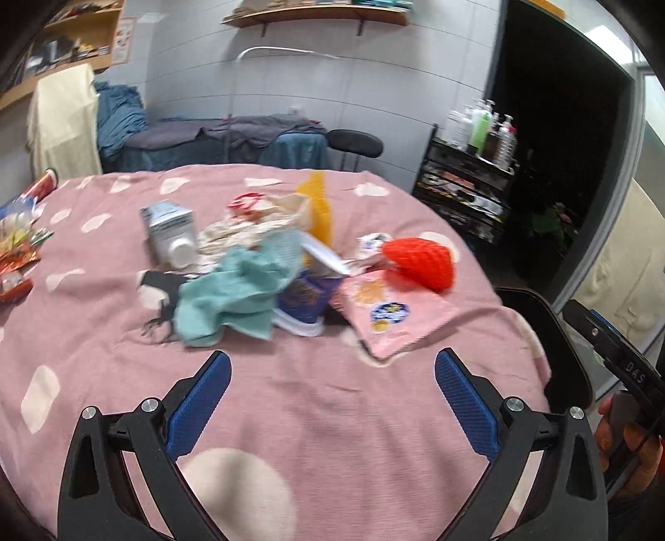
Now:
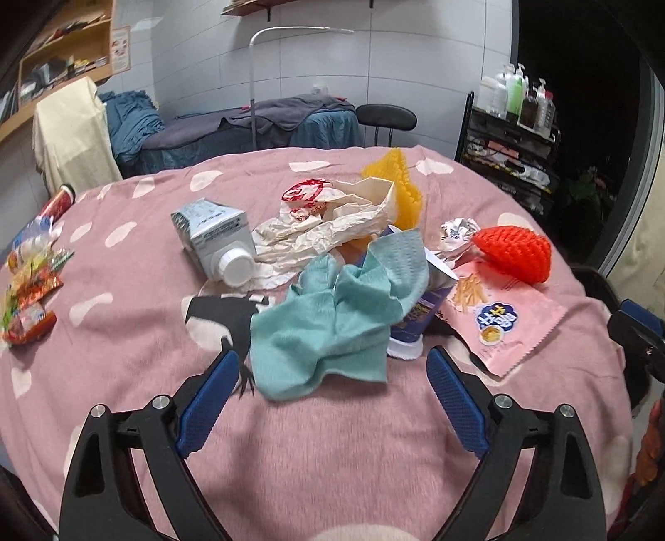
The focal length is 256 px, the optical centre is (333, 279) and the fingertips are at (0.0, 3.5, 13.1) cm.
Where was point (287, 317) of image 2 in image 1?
[206, 286]
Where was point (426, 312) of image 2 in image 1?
[314, 297]
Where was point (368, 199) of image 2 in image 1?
[290, 210]
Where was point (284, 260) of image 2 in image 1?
[218, 253]
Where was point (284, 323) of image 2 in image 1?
[203, 291]
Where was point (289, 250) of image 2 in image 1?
[223, 245]
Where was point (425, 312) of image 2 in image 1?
[314, 297]
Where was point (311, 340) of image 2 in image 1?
[217, 302]
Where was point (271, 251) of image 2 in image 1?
[210, 246]
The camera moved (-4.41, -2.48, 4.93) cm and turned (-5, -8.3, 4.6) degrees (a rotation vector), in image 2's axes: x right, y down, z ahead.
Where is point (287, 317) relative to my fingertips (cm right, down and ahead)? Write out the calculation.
Match in image 1: (206, 286)
Lens distortion: small
Corrected for the turn = (206, 286) rotated by (5, 8.3, -4.6) degrees = (249, 272)
Shift in y = 272 − 317 = -45 px
Pixels from centre = 272 − 279 = -7 px
Depth = (focal length × move down − pixels from centre × move ahead) / shift = (256 × (-2.48) − (-7) × 4.93) / (-45) = (-634.88 − (-34.51)) / (-45) = -600.37 / (-45) = 13.3 cm
Right of the camera = (x − centre x) × depth / focal length = (287 − 333) × 13.3 / 256 = -2.4 cm
Down from the camera = (y − centre y) × depth / focal length = (317 − 279) × 13.3 / 256 = 2.0 cm
Offset = (right, down, depth) − fingertips = (-2.4, 2.0, 13.3) − (0.0, 3.5, 13.1) = (-2.4, -1.5, 0.2) cm
Between the fingers? maybe
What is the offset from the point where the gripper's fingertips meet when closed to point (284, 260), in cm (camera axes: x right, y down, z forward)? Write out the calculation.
Match in image 1: (218, 253)
Lens distortion: too large to triangulate
Depth by eye ≈ 20.2 cm
Right of the camera = (x − centre x) × depth / focal length = (284 − 333) × 20.2 / 256 = -3.9 cm
Down from the camera = (y − centre y) × depth / focal length = (260 − 279) × 20.2 / 256 = -1.5 cm
Offset = (right, down, depth) − fingertips = (-3.9, -1.5, 20.2) − (0.0, 3.5, 13.1) = (-3.9, -5.0, 7.1) cm
Between the fingers? no
